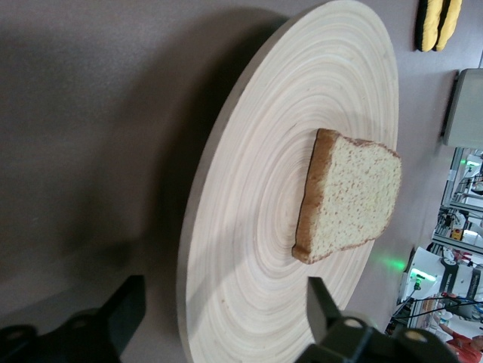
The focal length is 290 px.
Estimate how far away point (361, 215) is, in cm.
29.6
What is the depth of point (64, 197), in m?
0.121
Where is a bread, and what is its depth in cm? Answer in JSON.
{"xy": [352, 183], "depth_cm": 27.1}
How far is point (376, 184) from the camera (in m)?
0.299
